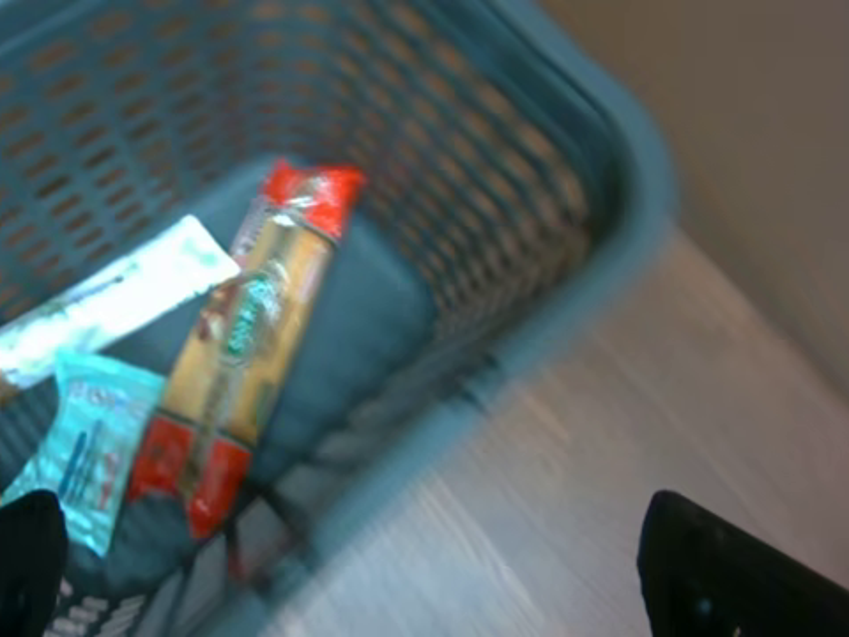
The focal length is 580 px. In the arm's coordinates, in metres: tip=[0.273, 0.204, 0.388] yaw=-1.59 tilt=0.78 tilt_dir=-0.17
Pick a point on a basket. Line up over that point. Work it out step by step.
Basket: at (9, 131)
Going straight down, the gripper lands at: (272, 510)
Gap right in the picture ≈ -0.159 m
Gap up in the picture ≈ 0.198 m
Picture right, in the arm's axes = (cos(yaw), sin(yaw)) = (cos(-1.59), sin(-1.59)) = (-0.019, -1.000)
Picture up, in the arm's axes = (-sin(yaw), cos(yaw)) = (1.000, -0.019)
Move = gap right * picture right + gap up * picture up = -0.159 * (-0.019, -1.000) + 0.198 * (1.000, -0.019) = (0.201, 0.155) m
Target = tip + move = (0.273, 0.204) + (0.201, 0.155) = (0.474, 0.359) m
Length of the move = sqrt(0.201^2 + 0.155^2) = 0.254 m
Already lined up (within 0.02 m)? 0.254 >= 0.02, so no
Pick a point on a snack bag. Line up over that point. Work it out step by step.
Snack bag: at (229, 372)
Going straight down, the gripper lands at: (272, 510)
Gap right in the picture ≈ -0.036 m
Gap up in the picture ≈ 0.098 m
Picture right, in the arm's axes = (cos(yaw), sin(yaw)) = (cos(-1.59), sin(-1.59)) = (-0.019, -1.000)
Picture up, in the arm's axes = (-sin(yaw), cos(yaw)) = (1.000, -0.019)
Move = gap right * picture right + gap up * picture up = -0.036 * (-0.019, -1.000) + 0.098 * (1.000, -0.019) = (0.099, 0.034) m
Target = tip + move = (0.273, 0.204) + (0.099, 0.034) = (0.372, 0.238) m
Length of the move = sqrt(0.099^2 + 0.034^2) = 0.105 m
Already lined up (within 0.02 m)? 0.105 >= 0.02, so no
